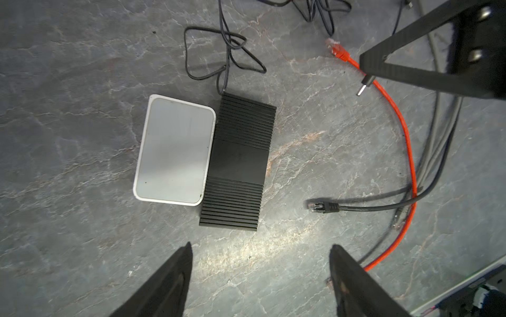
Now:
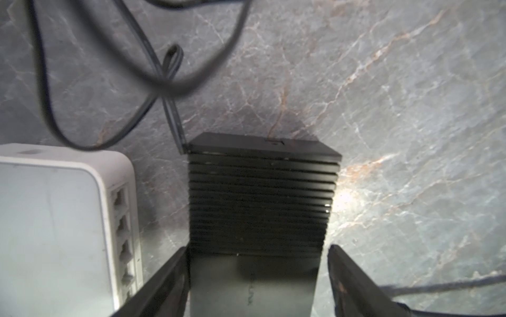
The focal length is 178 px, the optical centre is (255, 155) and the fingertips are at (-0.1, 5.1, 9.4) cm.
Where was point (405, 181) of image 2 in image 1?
[329, 143]
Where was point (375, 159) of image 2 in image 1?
[318, 132]
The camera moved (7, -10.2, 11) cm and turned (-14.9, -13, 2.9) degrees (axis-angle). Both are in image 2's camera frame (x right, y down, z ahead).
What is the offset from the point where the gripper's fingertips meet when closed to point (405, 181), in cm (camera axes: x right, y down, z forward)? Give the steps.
Same point in image 1: (329, 143)
Lens distortion: small
Without the rotation = (329, 143) rotated by (14.9, 13, -2.9) degrees = (387, 83)
Disparity in y = 83 − 181 = -98 px
Pixels from centre = 83 − 155 = -72 px
Depth = (focal length × move down − pixels from centre × move ahead) ÷ disparity = (178 × (-10.2) − (-72) × 11) ÷ (-98) = (-1815.6 − (-792)) ÷ (-98) = -1023.6 ÷ (-98) = 10.4 cm
Right of the camera = (x − centre x) × depth ÷ focal length = (405 − 255) × 10.4 ÷ 178 = 8.8 cm
Down from the camera = (y − centre y) × depth ÷ focal length = (181 − 155) × 10.4 ÷ 178 = 1.5 cm
From the fingertips = (right, down, depth) − fingertips = (8.8, 1.5, 10.4) − (-0.1, 5.1, 9.4) = (8.9, -3.6, 1.0) cm
Would closing now pinch that exact spot? no
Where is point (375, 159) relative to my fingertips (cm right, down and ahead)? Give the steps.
Same point in image 1: (318, 132)
Lens distortion: small
Without the rotation = (318, 132) rotated by (14.9, 13, -2.9) degrees = (373, 71)
Disparity in y = 71 − 159 = -88 px
Pixels from centre = 71 − 155 = -84 px
Depth = (focal length × move down − pixels from centre × move ahead) ÷ disparity = (178 × (-10.2) − (-84) × 11) ÷ (-88) = (-1815.6 − (-924)) ÷ (-88) = -891.6 ÷ (-88) = 10.1 cm
Right of the camera = (x − centre x) × depth ÷ focal length = (375 − 255) × 10.1 ÷ 178 = 6.8 cm
Down from the camera = (y − centre y) × depth ÷ focal length = (159 − 155) × 10.1 ÷ 178 = 0.2 cm
From the fingertips = (right, down, depth) − fingertips = (6.8, 0.2, 10.1) − (-0.1, 5.1, 9.4) = (6.9, -4.9, 0.7) cm
Would closing now pinch that exact spot? no
